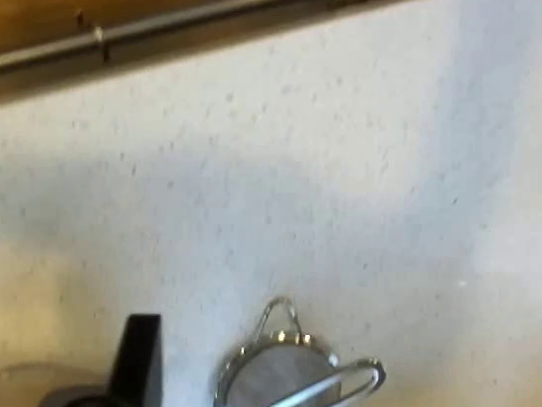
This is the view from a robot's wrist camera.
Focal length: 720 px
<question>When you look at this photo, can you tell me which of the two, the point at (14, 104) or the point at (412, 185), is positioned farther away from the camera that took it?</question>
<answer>point at (412, 185)</answer>
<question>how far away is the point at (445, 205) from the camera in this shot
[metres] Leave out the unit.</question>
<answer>0.537</answer>
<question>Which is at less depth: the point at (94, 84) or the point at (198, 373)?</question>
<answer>point at (94, 84)</answer>
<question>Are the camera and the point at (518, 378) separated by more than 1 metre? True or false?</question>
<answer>false</answer>
